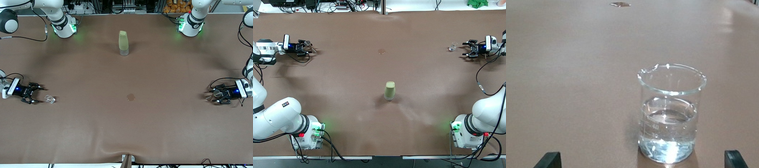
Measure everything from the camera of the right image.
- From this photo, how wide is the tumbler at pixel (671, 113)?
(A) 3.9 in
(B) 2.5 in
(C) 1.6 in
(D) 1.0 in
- C
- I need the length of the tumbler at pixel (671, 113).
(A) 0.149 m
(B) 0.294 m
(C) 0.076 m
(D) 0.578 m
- C
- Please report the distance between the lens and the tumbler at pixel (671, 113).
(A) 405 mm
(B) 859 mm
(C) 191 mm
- C
